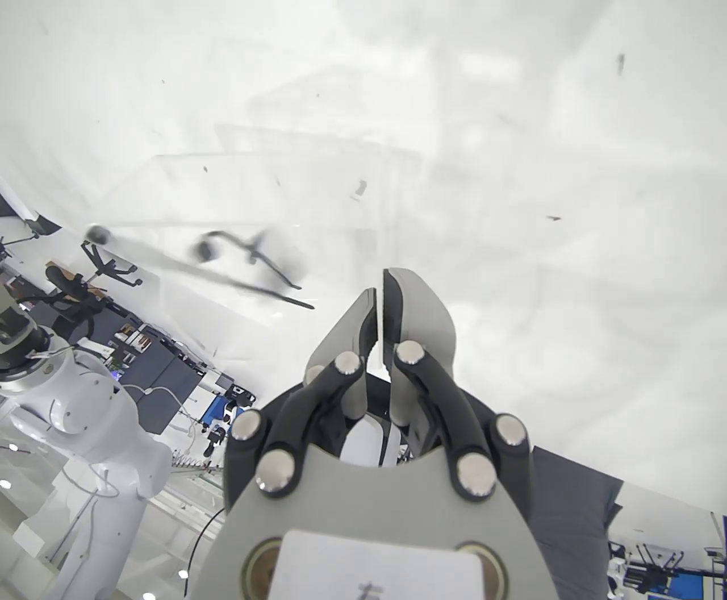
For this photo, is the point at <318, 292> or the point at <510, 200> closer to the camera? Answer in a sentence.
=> The point at <510, 200> sits closer.
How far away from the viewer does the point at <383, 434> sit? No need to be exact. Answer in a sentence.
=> It's 58 cm away.
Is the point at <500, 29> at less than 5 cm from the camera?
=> No.
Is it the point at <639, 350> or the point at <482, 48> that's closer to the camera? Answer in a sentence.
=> That would be the point at <482, 48>.
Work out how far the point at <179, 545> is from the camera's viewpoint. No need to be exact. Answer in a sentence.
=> The point at <179, 545> sits about 314 cm away.
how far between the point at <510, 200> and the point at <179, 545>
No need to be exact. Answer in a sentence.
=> That's roughly 525 cm.
